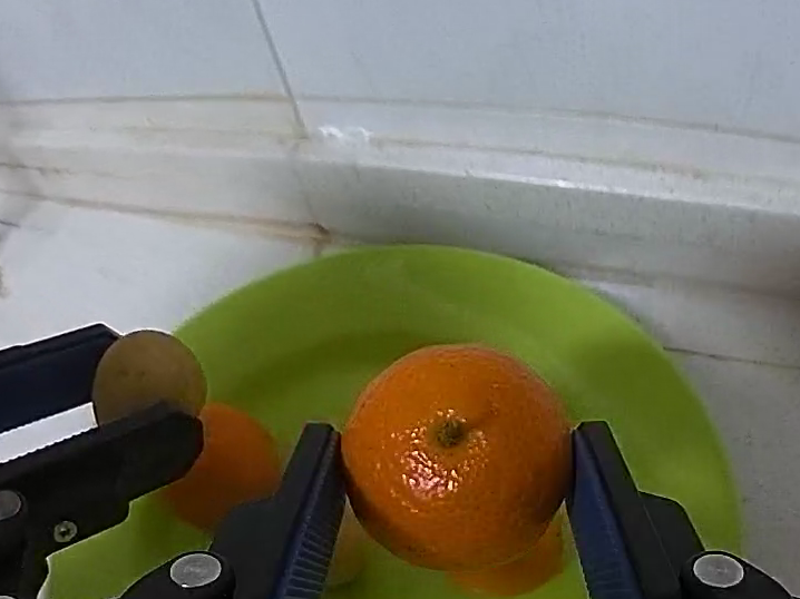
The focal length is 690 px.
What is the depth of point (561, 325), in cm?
22.5
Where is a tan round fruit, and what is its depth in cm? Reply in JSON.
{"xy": [144, 372], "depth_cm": 14.7}
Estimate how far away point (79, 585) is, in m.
0.185
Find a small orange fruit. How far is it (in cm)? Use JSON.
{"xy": [454, 447], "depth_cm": 10.4}
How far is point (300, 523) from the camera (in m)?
0.090
